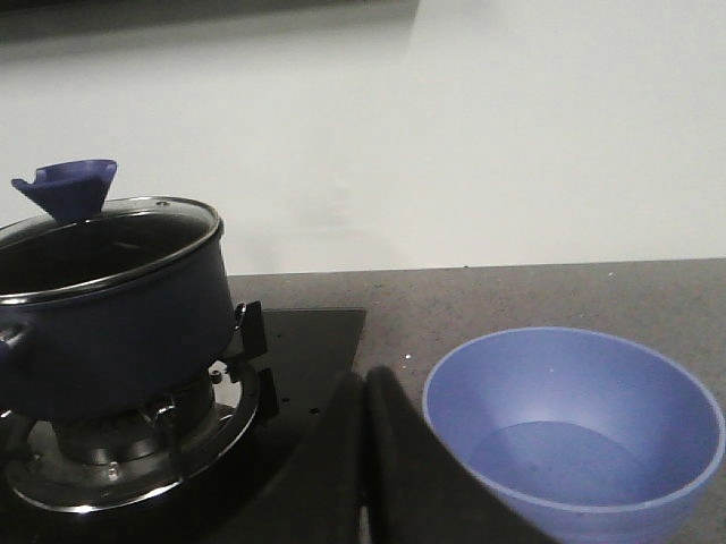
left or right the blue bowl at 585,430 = Right.
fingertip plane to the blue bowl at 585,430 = 8 in.
